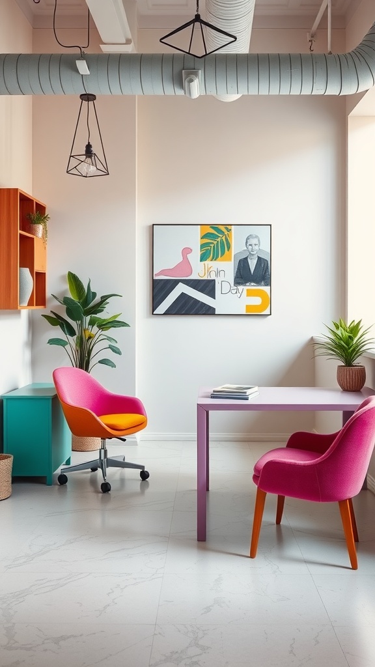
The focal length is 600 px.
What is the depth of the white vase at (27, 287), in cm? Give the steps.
Opposite edges: (26, 267), (26, 306)
True size ≈ 30.3 cm
Size in the image = 306 - 267 = 39 px
Distance from the camera = focal length · true size / size in the image = 600 · 30.3 / 39 = 466.2 cm
